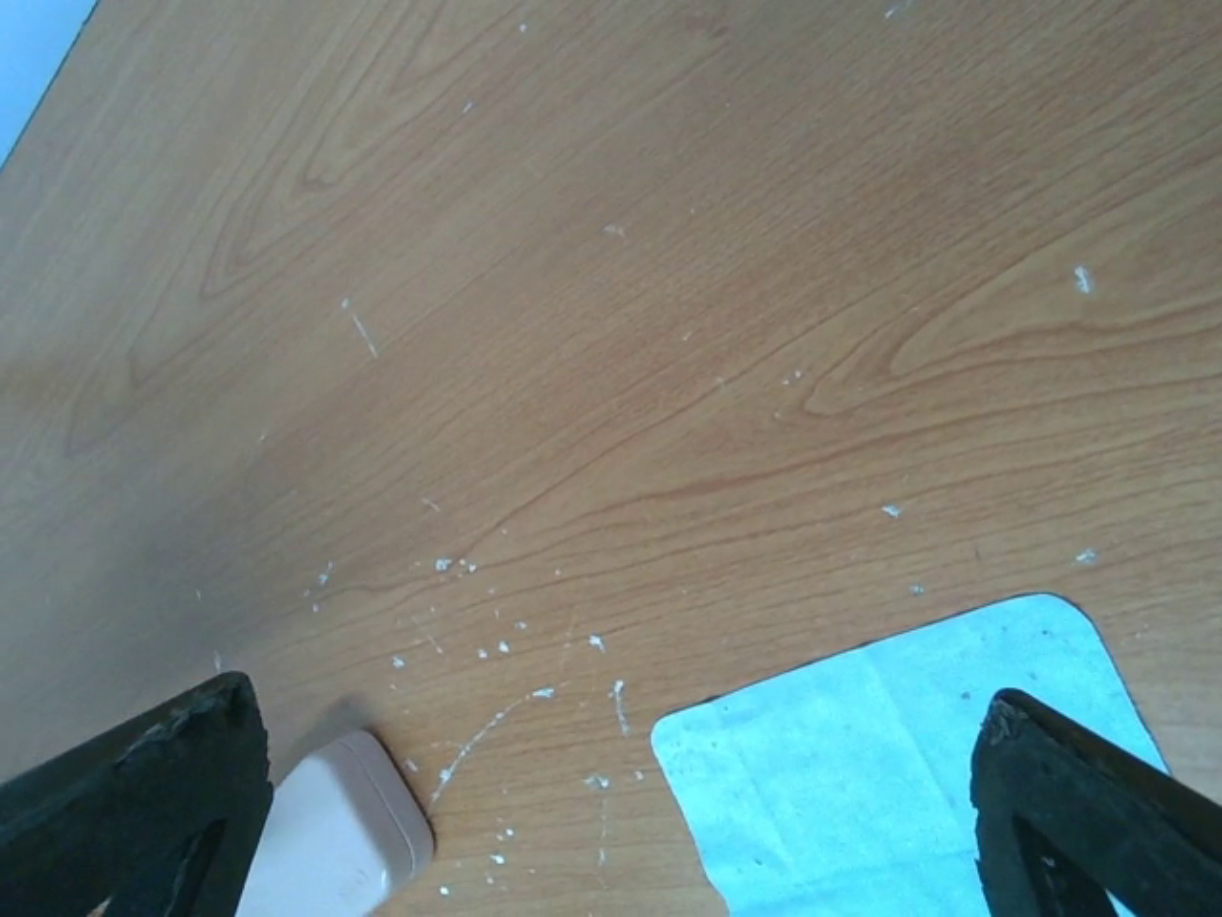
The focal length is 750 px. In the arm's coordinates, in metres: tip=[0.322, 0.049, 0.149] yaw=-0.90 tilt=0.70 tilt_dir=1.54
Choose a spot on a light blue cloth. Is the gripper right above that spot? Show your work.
Light blue cloth: at (821, 778)
Going straight down, the gripper lands at: (892, 543)
Offset right in the picture ~ -0.020 m
Offset up in the picture ~ -0.076 m
Picture right, in the arm's axes = (cos(yaw), sin(yaw)) = (cos(-0.90), sin(-0.90)) = (0.622, -0.783)
Picture up, in the arm's axes = (-sin(yaw), cos(yaw)) = (0.783, 0.622)
Move = offset right * picture right + offset up * picture up = -0.020 * (0.622, -0.783) + (-0.076) * (0.783, 0.622) = (-0.072, -0.032) m
Goal = tip + move = (0.322, 0.049) + (-0.072, -0.032) = (0.250, 0.017) m
Distance to move = sqrt((-0.072)**2 + (-0.032)**2) = 0.079 m
Lined up (within 0.02 m)? 0.079 >= 0.02, so no
